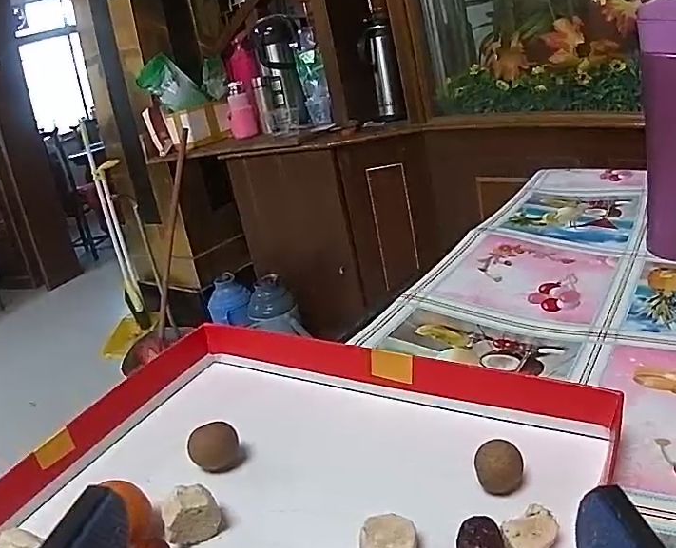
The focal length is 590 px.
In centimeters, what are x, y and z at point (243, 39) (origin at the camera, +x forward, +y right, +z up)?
(190.5, -32.5, 81.9)

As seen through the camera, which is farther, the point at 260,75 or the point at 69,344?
the point at 69,344

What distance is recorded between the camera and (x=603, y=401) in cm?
25.1

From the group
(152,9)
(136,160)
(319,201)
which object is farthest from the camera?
(136,160)

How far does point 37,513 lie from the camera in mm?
259

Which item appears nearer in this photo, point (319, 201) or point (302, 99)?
point (319, 201)

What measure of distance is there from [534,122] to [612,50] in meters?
0.270

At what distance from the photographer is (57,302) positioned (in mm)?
3175

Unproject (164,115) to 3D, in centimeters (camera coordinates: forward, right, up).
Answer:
(193.5, -60.0, 56.2)

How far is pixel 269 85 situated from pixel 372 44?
391mm

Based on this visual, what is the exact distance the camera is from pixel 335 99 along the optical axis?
1.644 meters

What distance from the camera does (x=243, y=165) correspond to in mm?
1730

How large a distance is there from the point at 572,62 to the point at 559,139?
0.647ft

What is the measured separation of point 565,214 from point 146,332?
2.017m

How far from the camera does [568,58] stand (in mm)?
1265

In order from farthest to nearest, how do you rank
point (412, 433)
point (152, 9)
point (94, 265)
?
point (94, 265) → point (152, 9) → point (412, 433)

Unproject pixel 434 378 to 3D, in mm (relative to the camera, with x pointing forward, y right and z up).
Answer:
(300, 50, -54)

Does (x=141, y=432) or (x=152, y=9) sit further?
(x=152, y=9)

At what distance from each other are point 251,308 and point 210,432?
4.758 feet

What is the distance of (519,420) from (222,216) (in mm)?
2046

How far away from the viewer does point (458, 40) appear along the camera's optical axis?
1456 mm

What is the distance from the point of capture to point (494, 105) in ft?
4.681

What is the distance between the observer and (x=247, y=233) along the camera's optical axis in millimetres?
1849
